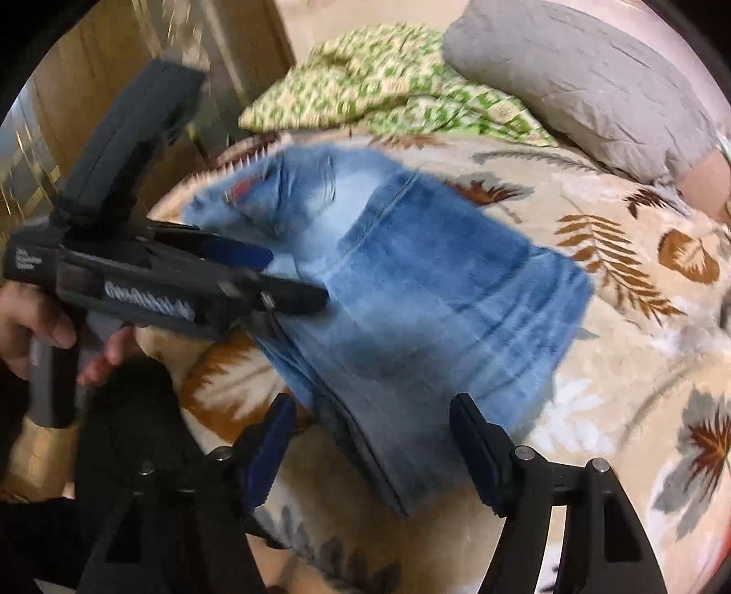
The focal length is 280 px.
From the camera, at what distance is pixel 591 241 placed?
20.4 cm

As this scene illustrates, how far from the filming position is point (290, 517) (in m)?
0.13

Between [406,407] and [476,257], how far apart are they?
9.7cm

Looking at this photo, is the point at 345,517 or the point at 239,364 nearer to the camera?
the point at 345,517

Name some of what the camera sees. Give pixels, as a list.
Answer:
- leaf-print blanket (617, 256)

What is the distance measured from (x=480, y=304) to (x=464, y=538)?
128 mm

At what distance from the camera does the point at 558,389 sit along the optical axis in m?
0.14

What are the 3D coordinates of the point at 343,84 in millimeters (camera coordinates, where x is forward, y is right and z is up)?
(432, -54, 497)

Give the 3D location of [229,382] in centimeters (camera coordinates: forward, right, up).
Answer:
(18.8, -10.5, -4.5)

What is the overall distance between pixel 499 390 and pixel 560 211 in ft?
0.78

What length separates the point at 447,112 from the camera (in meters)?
0.37

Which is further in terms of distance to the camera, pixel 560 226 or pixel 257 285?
pixel 560 226

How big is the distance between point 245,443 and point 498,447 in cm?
8.1

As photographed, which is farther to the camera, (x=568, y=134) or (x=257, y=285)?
(x=568, y=134)

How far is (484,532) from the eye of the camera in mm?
105

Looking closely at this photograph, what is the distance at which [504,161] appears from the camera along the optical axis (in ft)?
1.02

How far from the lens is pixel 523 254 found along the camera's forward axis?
14.8 centimetres

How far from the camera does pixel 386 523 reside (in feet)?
0.40
